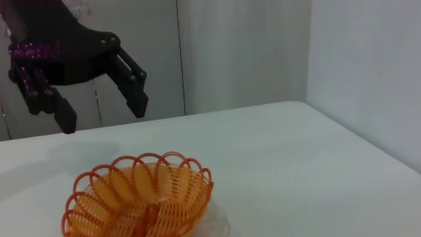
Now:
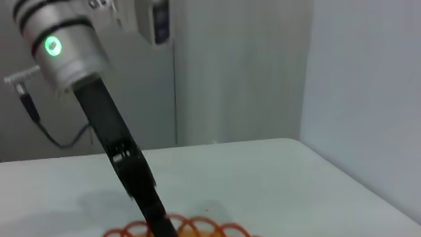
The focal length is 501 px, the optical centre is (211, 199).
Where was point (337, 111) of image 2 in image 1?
[339, 68]
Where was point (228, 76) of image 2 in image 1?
[232, 43]
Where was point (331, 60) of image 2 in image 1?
[331, 16]
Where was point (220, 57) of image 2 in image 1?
[223, 24]
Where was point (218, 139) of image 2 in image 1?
[225, 108]
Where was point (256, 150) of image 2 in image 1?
[259, 115]
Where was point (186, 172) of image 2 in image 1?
[188, 139]
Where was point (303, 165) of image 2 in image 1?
[307, 127]
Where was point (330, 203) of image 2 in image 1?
[333, 162]
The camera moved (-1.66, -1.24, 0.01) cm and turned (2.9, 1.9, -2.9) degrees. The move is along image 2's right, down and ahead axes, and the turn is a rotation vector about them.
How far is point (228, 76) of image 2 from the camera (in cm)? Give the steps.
Match in image 1: (232, 43)
Lens distortion: small
Without the rotation = (232, 43) rotated by (-2.9, -1.9, 2.9) degrees = (222, 71)
Parallax in x = 222 − 228 = -6 px, too small to triangulate
Estimated depth ≈ 125.3 cm
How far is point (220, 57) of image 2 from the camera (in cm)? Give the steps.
Match in image 1: (223, 24)
Lens distortion: small
Without the rotation = (223, 24) rotated by (-2.9, -1.9, 2.9) degrees = (214, 52)
Parallax in x = 214 − 220 = -6 px, too small to triangulate
Estimated depth ≈ 128.3 cm
